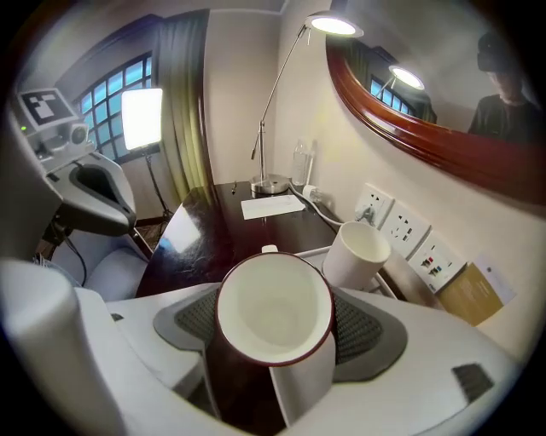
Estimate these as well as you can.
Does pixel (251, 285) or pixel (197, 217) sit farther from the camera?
Pixel (197, 217).
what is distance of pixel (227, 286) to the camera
Approximately 7.8cm.
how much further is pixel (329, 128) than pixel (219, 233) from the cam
Approximately 5.7cm.
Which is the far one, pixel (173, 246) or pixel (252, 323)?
Pixel (173, 246).
